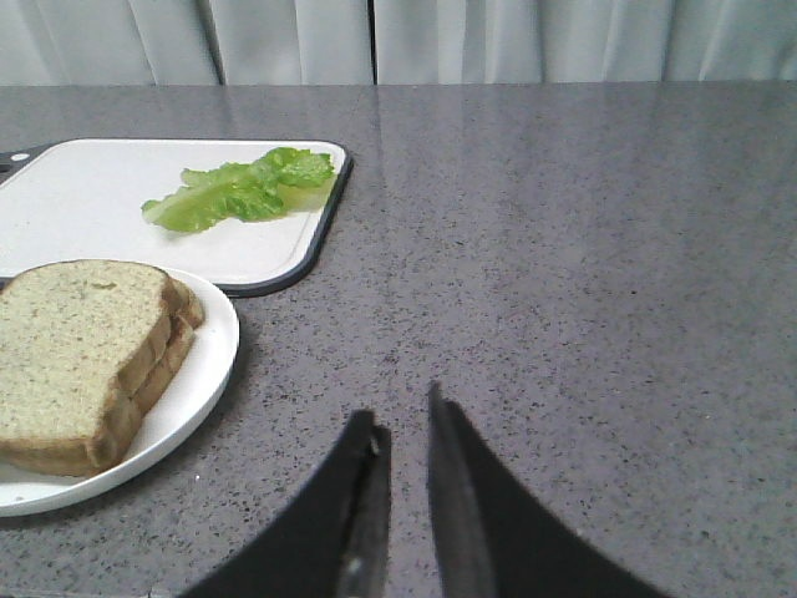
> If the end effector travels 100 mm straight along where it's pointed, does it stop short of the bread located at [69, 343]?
Yep
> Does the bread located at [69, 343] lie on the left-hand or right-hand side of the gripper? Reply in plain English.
Left, judging by the image.
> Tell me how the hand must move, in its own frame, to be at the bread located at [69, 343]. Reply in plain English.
Move 173 mm to the left, 70 mm down and 190 mm forward.
